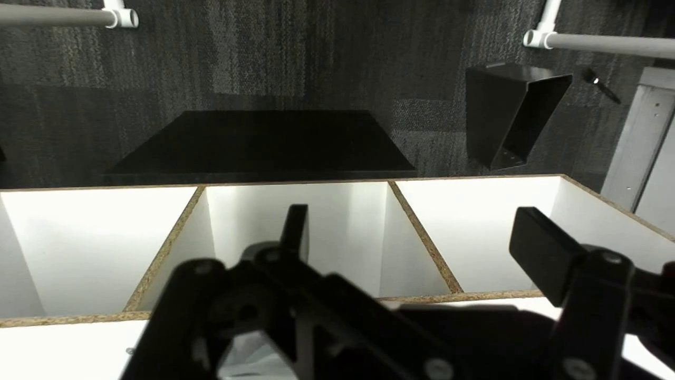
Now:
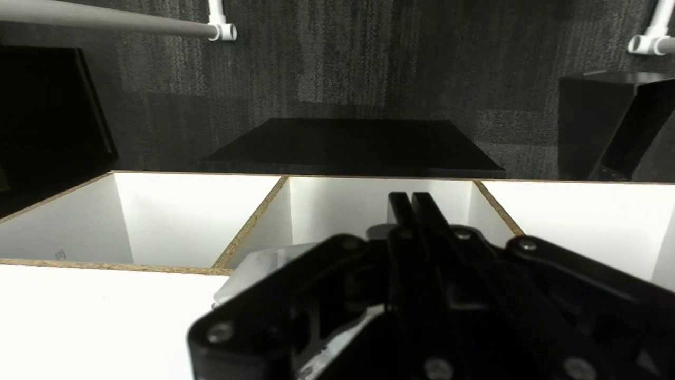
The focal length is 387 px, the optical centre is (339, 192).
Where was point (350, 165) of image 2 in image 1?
[270, 171]
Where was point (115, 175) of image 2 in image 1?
[2, 195]
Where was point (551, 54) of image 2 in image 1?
[458, 46]
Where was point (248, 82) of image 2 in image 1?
[156, 73]
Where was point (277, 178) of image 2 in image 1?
[193, 190]
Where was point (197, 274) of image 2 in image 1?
[106, 321]
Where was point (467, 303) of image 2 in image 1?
on the gripper
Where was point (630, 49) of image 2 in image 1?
[525, 43]
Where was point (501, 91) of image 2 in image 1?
[415, 81]
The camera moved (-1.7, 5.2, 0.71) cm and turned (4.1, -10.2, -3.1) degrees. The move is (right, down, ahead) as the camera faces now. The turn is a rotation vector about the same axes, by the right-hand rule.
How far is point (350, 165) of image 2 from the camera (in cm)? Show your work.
Match in image 1: (270, 171)
Lens distortion: small
Corrected for the turn = (270, 171) rotated by (-4.1, 10.2, 3.1) degrees = (340, 197)
Parallax in y = 197 - 165 = 32 px
Pixels from centre = 197 - 192 = 5 px
Depth = (focal length * move down - pixels from centre * move ahead) / parallax = (387 * 5.2 - 5 * 0.71) / 32 = (2012.4 - 3.55) / 32 = 2008.85 / 32 = 62.8 cm
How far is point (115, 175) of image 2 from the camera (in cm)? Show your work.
Match in image 1: (2, 195)
Lens distortion: small
Corrected for the turn = (2, 195) rotated by (-4.1, 10.2, 3.1) degrees = (107, 206)
Parallax in y = 206 - 175 = 31 px
Pixels from centre = 206 - 192 = 14 px
Depth = (focal length * move down - pixels from centre * move ahead) / parallax = (387 * 5.2 - 14 * 0.71) / 31 = (2012.4 - 9.94) / 31 = 2002.46 / 31 = 64.6 cm
